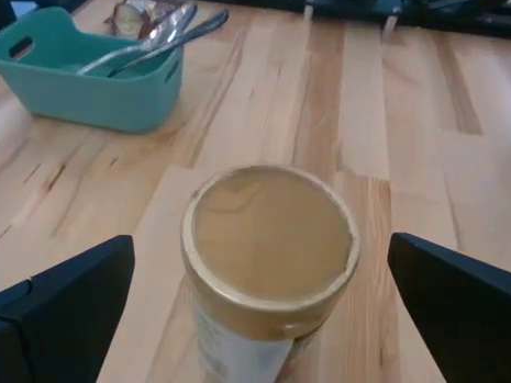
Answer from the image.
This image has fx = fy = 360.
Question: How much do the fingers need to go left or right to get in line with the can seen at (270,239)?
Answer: Right: 0.2cm

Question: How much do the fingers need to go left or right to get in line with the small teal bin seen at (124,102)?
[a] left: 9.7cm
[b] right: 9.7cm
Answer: [a] left: 9.7cm

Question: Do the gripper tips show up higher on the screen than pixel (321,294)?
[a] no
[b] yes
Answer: [b] yes

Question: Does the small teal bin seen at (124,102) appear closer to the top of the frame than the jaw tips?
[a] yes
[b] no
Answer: [a] yes

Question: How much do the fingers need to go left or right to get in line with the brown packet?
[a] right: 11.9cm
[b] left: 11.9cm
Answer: [b] left: 11.9cm

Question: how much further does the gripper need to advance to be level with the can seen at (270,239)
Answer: 1.1cm

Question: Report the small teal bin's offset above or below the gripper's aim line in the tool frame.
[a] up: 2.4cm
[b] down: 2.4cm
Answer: [a] up: 2.4cm

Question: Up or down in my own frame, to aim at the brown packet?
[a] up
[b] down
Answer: [a] up

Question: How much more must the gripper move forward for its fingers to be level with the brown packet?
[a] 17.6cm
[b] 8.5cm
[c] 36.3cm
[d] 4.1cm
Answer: [c] 36.3cm

